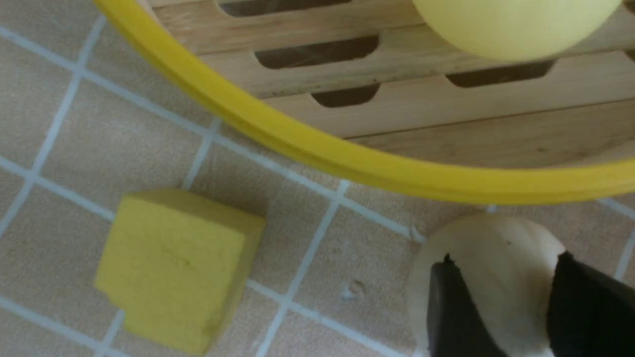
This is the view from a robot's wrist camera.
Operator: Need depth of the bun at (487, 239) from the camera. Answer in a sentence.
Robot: The range from the camera to the bun at (487, 239) is 13.0 centimetres.
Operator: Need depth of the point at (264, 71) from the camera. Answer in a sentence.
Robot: The range from the camera to the point at (264, 71) is 13.0 centimetres.
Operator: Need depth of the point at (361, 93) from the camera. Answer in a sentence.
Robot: The range from the camera to the point at (361, 93) is 12.9 centimetres.
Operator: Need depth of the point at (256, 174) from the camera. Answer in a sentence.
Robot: The range from the camera to the point at (256, 174) is 15.8 centimetres.
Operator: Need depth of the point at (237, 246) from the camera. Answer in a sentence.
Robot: The range from the camera to the point at (237, 246) is 12.2 centimetres.
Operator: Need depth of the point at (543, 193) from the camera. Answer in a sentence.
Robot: The range from the camera to the point at (543, 193) is 9.0 centimetres.
